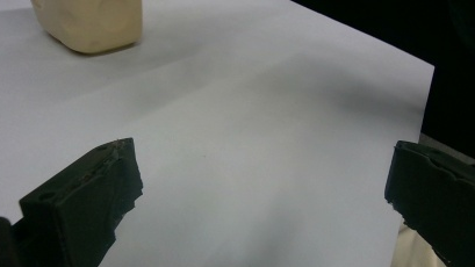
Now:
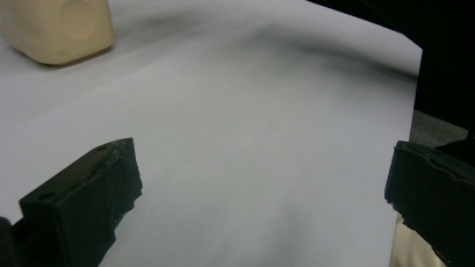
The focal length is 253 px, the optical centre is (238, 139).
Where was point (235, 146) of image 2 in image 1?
[250, 147]
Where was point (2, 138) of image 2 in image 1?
[36, 117]
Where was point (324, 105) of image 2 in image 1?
[336, 117]
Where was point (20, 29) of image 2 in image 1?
[60, 17]
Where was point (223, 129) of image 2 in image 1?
[240, 130]
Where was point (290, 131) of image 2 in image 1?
[303, 139]
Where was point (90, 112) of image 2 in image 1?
[116, 100]
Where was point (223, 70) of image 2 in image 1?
[243, 74]
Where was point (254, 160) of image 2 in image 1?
[268, 162]
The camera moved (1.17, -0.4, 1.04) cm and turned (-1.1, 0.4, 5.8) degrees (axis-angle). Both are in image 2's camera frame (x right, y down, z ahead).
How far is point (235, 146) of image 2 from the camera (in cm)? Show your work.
Match in image 1: (250, 147)
Lens distortion: small
Corrected for the turn = (250, 147) rotated by (1.1, -0.4, -5.8) degrees = (249, 141)
Shift in x = 249 - 235 = 14 px
Pixels from centre = 249 - 238 = 11 px
Depth = (focal length * move right - pixels from centre * move ahead) / shift = (253 * 1.17 - 11 * 1.04) / 14 = (296.01 - 11.44) / 14 = 284.57 / 14 = 20.3 cm
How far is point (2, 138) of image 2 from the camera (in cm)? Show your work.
Match in image 1: (36, 117)
Lens distortion: small
Corrected for the turn = (36, 117) rotated by (1.1, -0.4, -5.8) degrees = (31, 133)
Shift in x = 31 - 2 = 29 px
Pixels from centre = 31 - 238 = -207 px
Depth = (focal length * move right - pixels from centre * move ahead) / shift = (253 * 1.17 - (-207) * 1.04) / 29 = (296.01 - (-215.28)) / 29 = 511.29 / 29 = 17.6 cm
